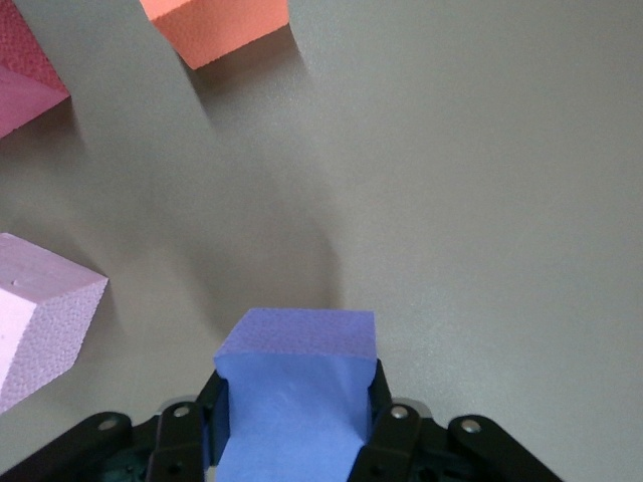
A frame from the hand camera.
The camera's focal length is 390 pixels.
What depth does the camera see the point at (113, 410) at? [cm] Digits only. 23.4
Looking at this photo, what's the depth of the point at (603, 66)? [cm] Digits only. 21.9
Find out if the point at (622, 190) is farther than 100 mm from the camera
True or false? true
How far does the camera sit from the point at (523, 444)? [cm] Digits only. 24.3
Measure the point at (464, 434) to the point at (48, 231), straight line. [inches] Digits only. 9.3
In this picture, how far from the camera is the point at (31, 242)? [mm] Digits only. 222
